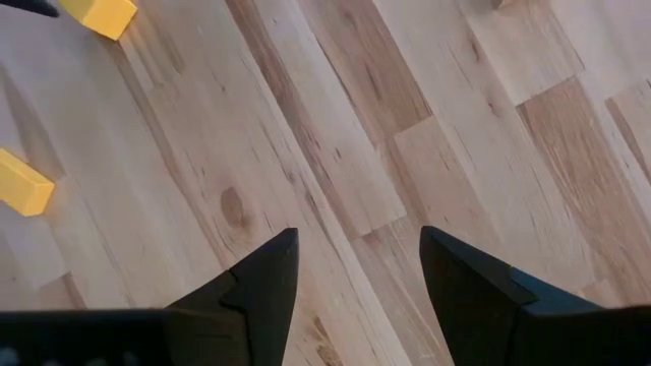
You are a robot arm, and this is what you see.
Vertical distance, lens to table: 22.2 centimeters
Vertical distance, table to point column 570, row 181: 0.0 centimeters
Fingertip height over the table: 11.4 centimeters
